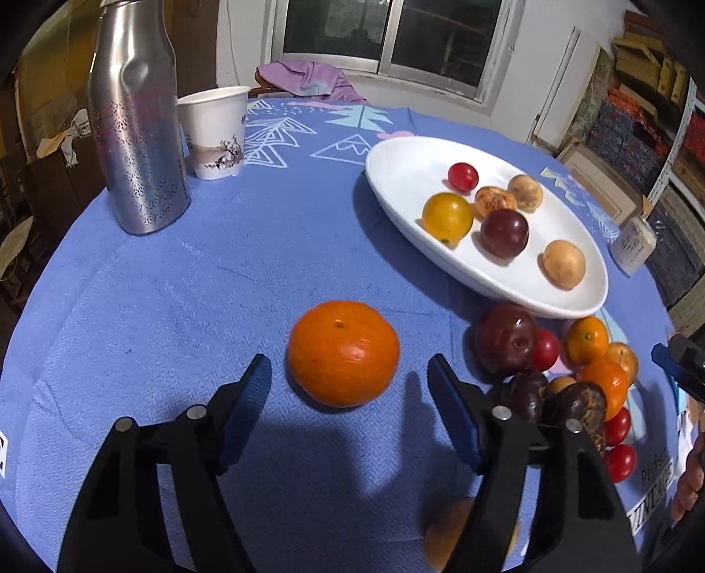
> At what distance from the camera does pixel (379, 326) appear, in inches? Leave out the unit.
4.3
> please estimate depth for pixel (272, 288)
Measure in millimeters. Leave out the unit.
155
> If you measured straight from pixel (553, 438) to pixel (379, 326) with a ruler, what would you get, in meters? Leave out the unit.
0.080
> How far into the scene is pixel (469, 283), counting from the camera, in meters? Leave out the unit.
0.149
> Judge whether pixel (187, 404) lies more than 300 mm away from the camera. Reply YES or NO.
NO
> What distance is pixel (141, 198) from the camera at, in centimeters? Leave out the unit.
14.7
